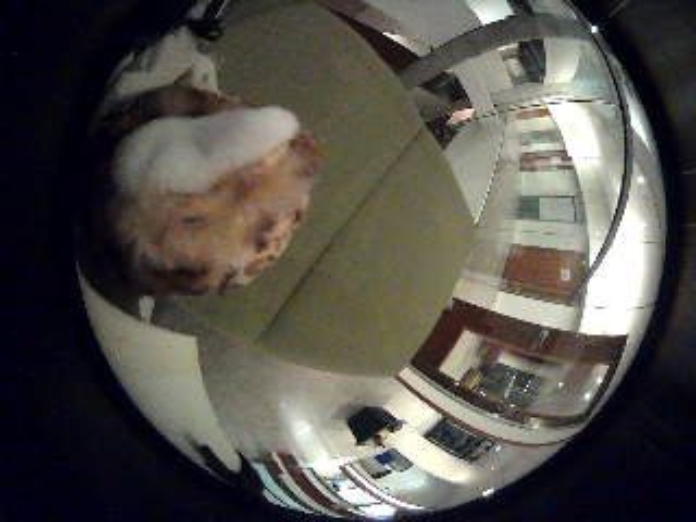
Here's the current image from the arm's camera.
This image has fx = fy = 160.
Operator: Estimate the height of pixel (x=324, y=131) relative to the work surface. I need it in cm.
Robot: Its height is 0.0 cm.
